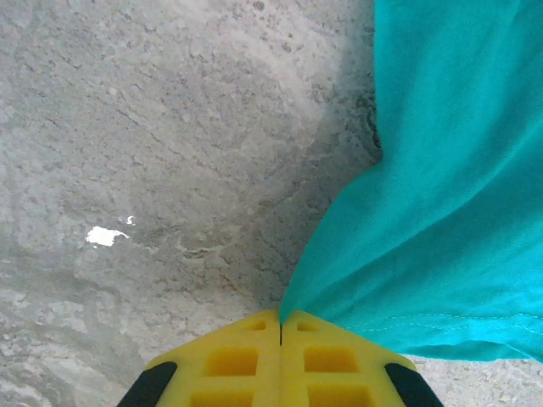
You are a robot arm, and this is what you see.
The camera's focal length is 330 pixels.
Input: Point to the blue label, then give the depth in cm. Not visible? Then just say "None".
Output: None
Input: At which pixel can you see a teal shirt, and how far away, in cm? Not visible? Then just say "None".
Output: (441, 186), 10.1cm
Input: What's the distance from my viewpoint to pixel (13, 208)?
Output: around 8.8cm
